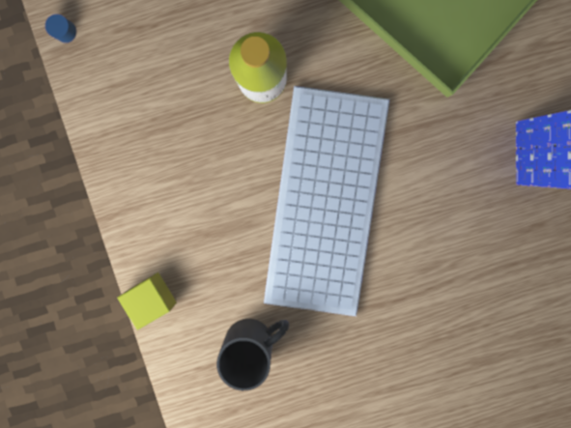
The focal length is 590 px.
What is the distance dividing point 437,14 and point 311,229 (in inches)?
13.20

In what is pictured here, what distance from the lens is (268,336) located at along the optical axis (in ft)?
2.613

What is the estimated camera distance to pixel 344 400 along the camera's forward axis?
0.839m

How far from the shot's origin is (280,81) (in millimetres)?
693

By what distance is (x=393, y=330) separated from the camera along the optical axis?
0.831 meters

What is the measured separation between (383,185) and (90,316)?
49.60 inches

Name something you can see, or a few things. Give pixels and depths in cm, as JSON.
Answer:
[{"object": "mug", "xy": [247, 356], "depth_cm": 83.0}, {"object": "cube", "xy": [147, 300], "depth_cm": 77.6}, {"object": "keyboard", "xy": [326, 200], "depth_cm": 80.3}]

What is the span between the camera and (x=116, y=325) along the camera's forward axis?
1.782 metres

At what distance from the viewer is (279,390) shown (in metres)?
0.838

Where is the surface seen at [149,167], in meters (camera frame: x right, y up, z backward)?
(-0.190, 0.064, -0.814)

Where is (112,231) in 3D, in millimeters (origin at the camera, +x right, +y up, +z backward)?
(-243, -24, -821)

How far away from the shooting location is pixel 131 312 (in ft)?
2.551

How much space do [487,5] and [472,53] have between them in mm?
66

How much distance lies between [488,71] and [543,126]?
125mm

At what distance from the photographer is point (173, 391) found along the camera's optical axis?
83.9 cm
